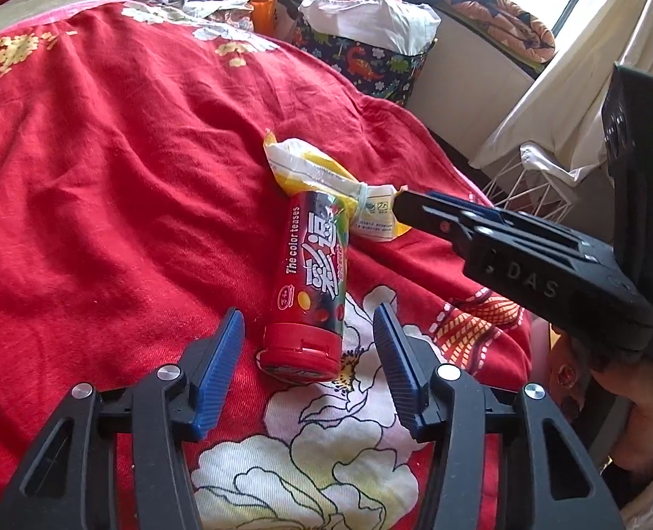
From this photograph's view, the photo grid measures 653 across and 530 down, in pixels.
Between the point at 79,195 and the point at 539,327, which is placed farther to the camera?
the point at 539,327

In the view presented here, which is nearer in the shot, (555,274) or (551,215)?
(555,274)

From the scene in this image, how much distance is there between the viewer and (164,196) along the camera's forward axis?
13.5 centimetres

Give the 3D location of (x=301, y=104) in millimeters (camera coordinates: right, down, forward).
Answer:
(-19, -132, 227)

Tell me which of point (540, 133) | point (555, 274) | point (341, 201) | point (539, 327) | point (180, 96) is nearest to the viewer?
point (555, 274)

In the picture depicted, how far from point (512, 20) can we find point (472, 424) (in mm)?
1491

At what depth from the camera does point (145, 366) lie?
94mm

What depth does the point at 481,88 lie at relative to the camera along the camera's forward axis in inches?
41.85

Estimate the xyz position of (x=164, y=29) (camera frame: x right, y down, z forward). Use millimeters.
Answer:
(-191, -282, 246)

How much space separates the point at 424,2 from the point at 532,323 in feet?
4.298

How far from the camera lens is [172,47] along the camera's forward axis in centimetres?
22.2

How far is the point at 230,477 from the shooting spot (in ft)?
0.292

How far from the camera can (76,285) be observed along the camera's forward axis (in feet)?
0.313

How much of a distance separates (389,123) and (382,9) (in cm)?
83.2

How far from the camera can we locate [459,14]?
883 millimetres

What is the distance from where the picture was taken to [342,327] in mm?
130

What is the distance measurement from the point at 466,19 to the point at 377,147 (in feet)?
4.187

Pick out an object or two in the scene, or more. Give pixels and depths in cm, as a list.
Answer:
- wrapper (315, 169): 16.7 cm
- red candy tube (310, 273): 13.0 cm
- red flowered blanket (106, 174): 12.8 cm
